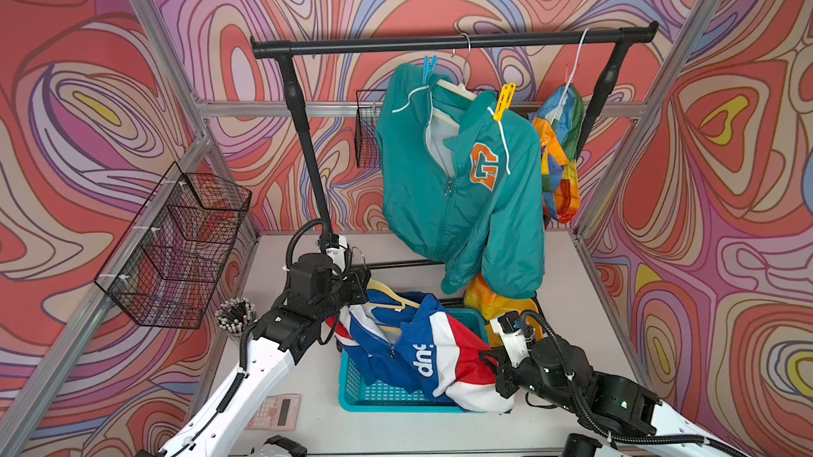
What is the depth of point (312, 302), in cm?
55.0
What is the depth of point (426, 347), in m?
0.758
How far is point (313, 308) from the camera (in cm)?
55.4
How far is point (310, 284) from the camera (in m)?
0.537
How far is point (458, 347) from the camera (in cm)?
71.9
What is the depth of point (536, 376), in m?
0.578
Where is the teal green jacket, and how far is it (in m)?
(466, 194), 0.740 m
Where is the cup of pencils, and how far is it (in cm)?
(232, 315), 81.7 cm
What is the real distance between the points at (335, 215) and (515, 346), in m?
0.809
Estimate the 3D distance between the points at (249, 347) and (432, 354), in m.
0.394
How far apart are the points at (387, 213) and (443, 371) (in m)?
0.391
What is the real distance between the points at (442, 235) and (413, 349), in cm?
28.3
